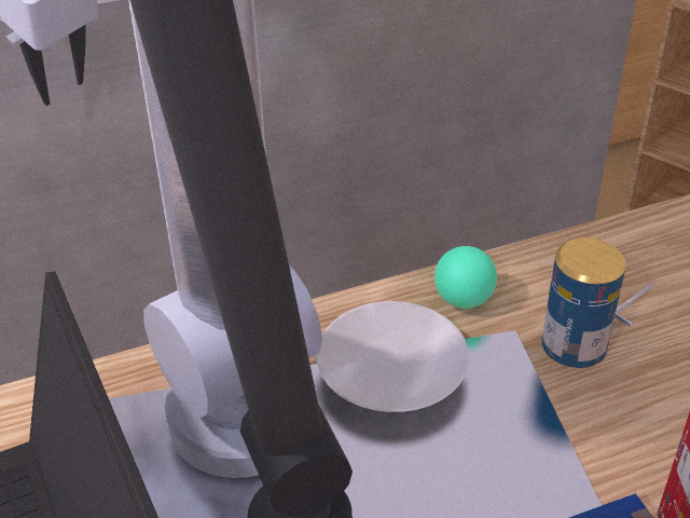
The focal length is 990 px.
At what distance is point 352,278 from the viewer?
1.39 m

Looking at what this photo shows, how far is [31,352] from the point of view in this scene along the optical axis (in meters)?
1.26

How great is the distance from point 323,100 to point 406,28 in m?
0.13

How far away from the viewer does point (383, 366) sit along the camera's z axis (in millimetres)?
990

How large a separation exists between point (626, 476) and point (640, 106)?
2.09m

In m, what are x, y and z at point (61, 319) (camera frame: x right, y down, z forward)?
(-0.221, 0.048, 0.779)

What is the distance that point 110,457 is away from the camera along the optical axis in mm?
689

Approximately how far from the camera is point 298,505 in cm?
75.6

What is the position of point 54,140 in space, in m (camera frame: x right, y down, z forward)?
(-0.318, -0.129, 1.089)

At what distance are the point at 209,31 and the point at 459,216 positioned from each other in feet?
3.04

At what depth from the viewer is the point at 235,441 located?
2.890ft

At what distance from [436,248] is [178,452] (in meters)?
0.61

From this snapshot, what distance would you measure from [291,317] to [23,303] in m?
0.66

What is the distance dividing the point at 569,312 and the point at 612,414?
0.11 meters

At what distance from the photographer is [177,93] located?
1.708 feet

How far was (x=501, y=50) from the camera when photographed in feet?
4.08

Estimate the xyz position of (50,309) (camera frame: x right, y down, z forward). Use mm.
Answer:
(-239, 41, 808)

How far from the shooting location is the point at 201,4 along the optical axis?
1.602 feet
